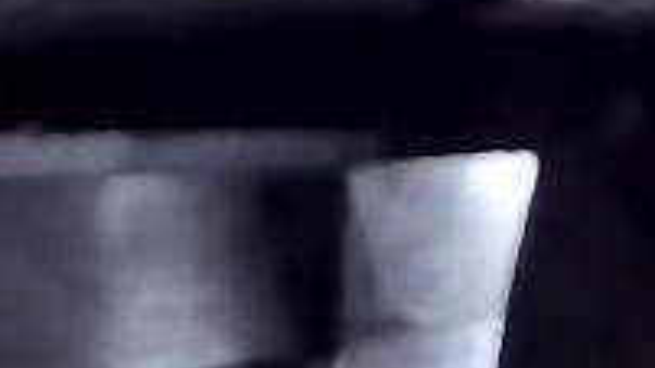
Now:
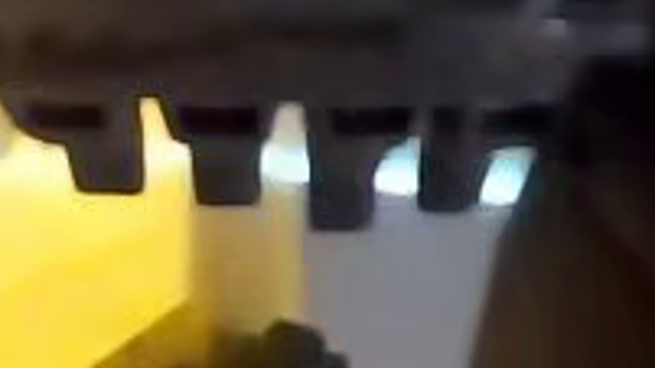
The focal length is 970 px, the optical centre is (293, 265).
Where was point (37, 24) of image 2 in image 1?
on the gripper
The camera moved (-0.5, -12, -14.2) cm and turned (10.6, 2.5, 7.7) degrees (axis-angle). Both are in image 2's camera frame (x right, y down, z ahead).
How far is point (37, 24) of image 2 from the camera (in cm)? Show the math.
Same point in image 1: it moves with the camera, so can't triangulate
Estimated depth: about 6.4 cm
